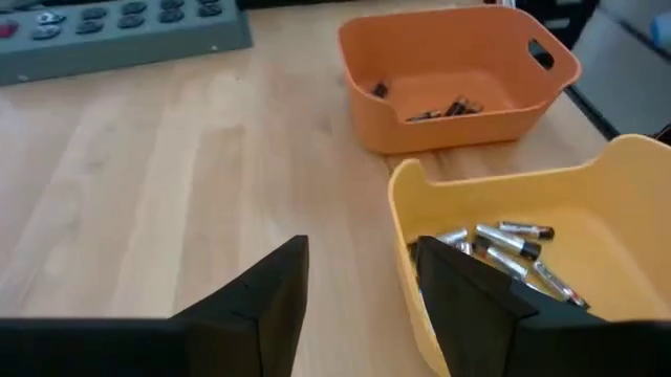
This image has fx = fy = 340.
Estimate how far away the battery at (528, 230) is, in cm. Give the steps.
Physical span ≈ 4.5 cm
Edge pixels: (497, 226), (554, 234)
Span in pixels = √((554 - 497)² + (234 - 226)²) = 58 px
Depth = focal length × physical span / span in pixels = 340 × 4.5 / 58 = 26.4 cm
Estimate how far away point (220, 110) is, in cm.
40.0
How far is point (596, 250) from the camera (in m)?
0.27
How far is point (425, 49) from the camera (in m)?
0.38
